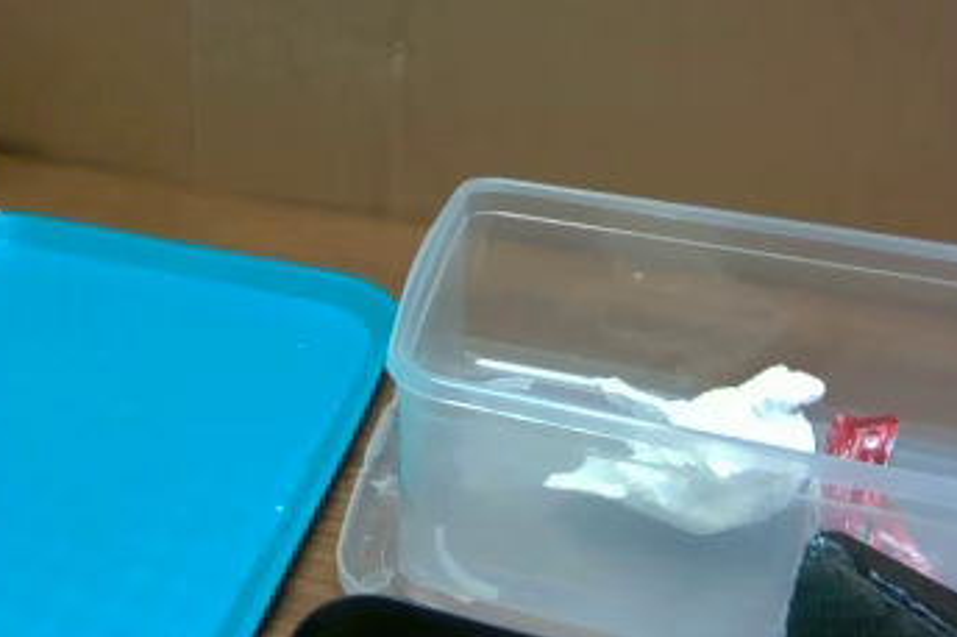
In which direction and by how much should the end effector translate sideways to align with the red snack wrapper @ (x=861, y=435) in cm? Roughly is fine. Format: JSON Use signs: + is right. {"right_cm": 21}
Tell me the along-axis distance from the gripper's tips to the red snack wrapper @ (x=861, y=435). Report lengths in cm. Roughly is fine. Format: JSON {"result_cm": 23}
